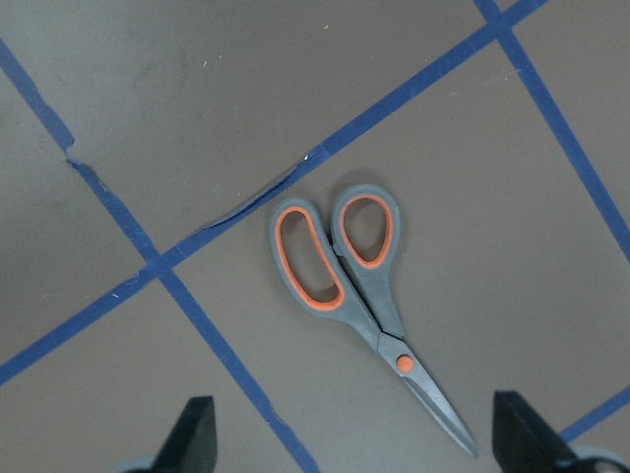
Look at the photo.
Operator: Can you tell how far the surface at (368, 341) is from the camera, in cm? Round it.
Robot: 27 centimeters
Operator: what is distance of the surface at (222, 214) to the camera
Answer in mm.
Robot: 267 millimeters
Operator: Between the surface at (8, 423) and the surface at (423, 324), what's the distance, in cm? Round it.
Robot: 26 centimeters
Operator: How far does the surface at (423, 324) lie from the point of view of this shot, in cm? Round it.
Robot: 28 centimeters
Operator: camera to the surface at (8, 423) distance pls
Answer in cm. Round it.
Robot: 28 centimeters
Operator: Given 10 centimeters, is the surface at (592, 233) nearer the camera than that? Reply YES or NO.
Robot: NO
